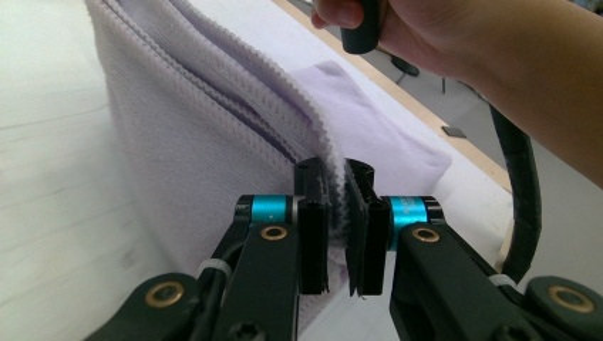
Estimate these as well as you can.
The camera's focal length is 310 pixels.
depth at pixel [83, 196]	17.0 centimetres
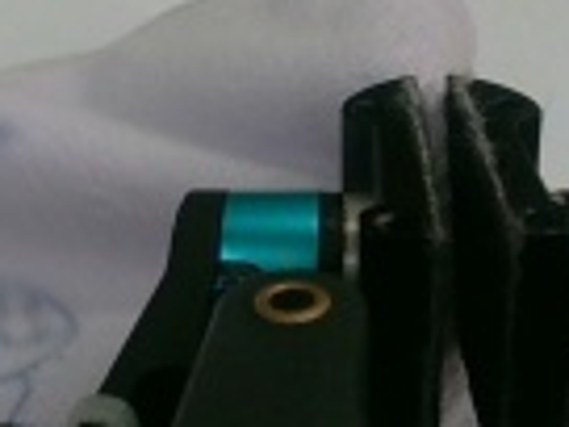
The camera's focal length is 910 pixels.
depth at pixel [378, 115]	10.0 centimetres
